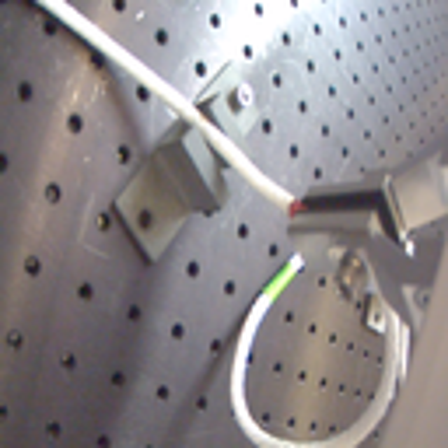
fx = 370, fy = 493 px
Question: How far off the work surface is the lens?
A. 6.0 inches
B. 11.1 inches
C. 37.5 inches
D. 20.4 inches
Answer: A. 6.0 inches

